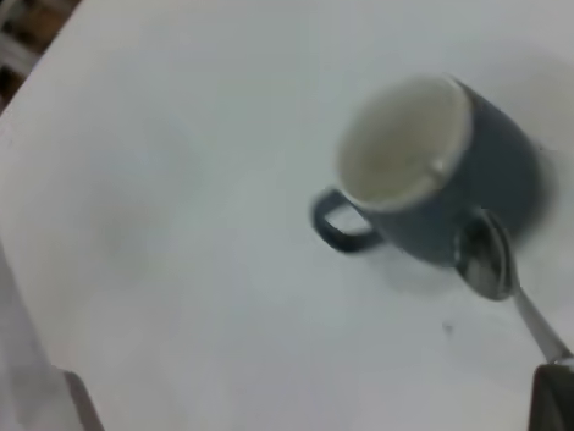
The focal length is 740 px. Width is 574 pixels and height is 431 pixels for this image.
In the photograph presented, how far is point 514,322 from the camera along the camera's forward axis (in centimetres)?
38.1

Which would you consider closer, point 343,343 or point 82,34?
point 343,343

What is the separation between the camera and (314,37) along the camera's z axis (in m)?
0.58

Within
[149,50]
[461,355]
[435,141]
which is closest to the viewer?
[435,141]

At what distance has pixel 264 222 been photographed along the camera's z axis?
53.7 cm

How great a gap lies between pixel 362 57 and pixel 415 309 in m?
0.20

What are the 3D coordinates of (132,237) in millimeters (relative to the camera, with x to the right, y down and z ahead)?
(-131, 19, 640)

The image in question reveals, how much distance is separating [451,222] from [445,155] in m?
0.03

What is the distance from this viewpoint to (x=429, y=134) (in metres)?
0.35

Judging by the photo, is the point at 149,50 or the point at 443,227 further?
the point at 149,50

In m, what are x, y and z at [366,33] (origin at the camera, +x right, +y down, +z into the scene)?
(0.059, -0.134, 0.544)

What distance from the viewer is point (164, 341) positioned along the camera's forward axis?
1.838 feet

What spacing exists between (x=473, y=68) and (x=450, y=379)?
0.644ft

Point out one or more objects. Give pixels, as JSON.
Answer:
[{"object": "spoon", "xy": [500, 278]}]

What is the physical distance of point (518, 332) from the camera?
1.239ft

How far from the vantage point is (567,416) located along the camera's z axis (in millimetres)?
103

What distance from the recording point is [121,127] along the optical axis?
72.1cm

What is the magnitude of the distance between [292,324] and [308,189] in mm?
98
